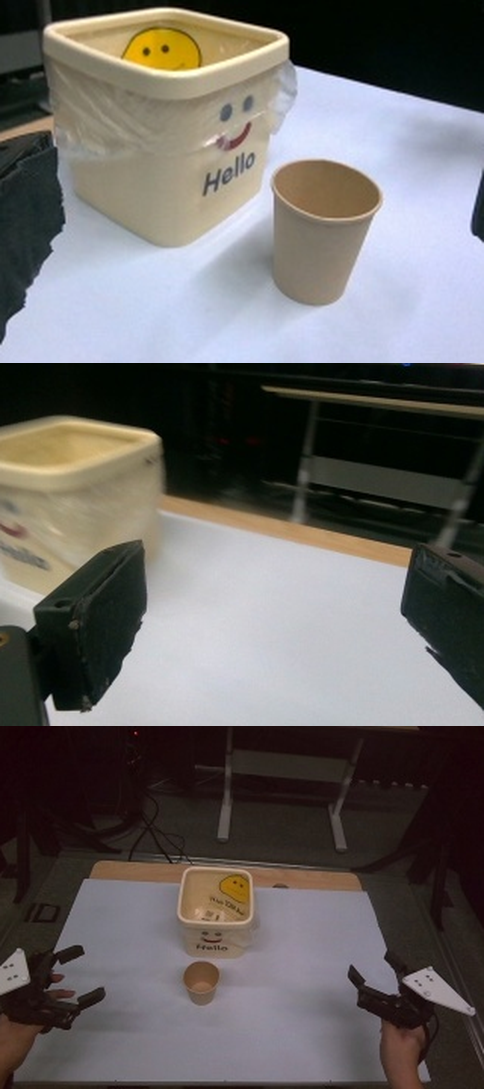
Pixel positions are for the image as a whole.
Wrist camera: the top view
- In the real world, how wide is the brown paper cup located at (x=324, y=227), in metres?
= 0.059
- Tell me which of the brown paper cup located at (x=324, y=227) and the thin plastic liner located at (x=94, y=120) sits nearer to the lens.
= brown paper cup
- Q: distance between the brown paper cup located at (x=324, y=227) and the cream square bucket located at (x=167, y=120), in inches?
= 4.7
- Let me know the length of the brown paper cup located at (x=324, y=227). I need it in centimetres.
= 10.1
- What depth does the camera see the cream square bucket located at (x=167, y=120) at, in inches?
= 11.2
